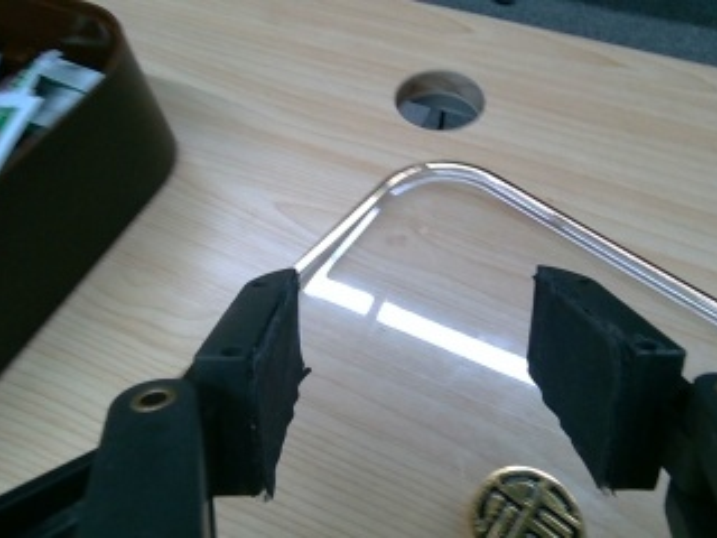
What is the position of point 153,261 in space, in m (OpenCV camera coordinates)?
(-0.093, -0.004, 0.225)

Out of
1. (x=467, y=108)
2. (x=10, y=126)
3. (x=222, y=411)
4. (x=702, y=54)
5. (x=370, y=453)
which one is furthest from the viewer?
(x=702, y=54)

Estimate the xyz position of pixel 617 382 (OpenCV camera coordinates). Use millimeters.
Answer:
(37, 16, 69)

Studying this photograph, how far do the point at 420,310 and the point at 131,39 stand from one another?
259mm

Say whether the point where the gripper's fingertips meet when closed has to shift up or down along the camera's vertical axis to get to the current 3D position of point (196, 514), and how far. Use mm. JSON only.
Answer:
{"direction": "down", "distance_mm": 18}

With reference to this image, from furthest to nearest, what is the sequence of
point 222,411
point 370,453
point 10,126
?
point 10,126 > point 370,453 > point 222,411

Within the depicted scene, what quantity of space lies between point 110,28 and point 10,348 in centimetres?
14.0

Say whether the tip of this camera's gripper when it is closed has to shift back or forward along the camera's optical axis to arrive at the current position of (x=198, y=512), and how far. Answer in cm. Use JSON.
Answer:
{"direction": "back", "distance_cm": 6.4}

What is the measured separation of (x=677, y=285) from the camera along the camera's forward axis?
0.671 feet

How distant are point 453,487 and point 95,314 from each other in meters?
0.163

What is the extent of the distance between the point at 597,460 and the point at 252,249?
0.178m

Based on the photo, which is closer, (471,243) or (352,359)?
(352,359)

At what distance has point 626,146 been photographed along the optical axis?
0.247 m

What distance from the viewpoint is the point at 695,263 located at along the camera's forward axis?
211 millimetres

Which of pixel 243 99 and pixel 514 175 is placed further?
pixel 243 99

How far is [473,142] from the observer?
254mm

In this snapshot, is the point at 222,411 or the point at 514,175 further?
the point at 514,175

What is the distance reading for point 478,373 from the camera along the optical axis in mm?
190

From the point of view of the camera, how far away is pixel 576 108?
263mm

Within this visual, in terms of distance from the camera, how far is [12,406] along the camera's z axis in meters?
0.193

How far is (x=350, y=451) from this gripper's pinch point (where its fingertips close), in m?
0.091

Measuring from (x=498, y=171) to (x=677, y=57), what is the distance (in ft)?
4.595

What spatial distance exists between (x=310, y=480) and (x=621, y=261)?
0.161 metres

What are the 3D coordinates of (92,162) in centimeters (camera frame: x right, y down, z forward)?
(-10.9, -4.4, 20.3)

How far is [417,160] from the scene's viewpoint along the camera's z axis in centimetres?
24.9

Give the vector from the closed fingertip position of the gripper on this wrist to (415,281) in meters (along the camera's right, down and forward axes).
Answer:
(0.012, -0.001, 0.101)

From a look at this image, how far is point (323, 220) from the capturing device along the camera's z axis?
232mm
